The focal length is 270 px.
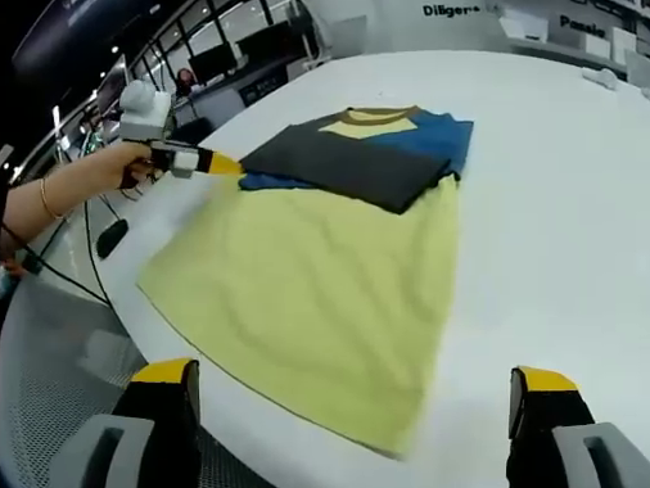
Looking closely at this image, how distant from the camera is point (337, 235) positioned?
0.25m

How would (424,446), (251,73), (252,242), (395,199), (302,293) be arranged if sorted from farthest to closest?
(251,73), (252,242), (395,199), (302,293), (424,446)

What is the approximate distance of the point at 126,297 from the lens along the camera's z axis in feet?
1.00

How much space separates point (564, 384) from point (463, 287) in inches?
4.57

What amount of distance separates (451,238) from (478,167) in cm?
11.5

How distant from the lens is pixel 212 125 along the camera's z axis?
2236mm

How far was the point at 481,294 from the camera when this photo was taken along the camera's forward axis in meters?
0.16

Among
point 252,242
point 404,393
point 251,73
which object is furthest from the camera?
point 251,73

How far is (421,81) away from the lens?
505 millimetres

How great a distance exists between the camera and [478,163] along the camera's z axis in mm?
258

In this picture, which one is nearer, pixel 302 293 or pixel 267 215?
pixel 302 293

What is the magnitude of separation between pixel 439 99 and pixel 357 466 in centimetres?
52.1

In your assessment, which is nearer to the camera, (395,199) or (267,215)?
(395,199)

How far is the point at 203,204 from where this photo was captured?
15.22 inches

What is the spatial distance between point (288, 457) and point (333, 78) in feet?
2.86

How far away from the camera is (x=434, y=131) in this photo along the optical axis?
0.32 m

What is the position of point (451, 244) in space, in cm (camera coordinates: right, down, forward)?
(10.0, 0.1, 19.8)

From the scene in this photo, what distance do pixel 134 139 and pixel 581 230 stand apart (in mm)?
499

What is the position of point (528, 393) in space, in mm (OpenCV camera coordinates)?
(69, 53, 64)

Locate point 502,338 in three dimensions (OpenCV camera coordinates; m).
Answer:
(0.112, 0.061, 0.139)

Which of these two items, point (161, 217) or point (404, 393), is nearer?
point (404, 393)

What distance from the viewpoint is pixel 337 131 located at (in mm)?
401

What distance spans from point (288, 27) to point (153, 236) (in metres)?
2.67
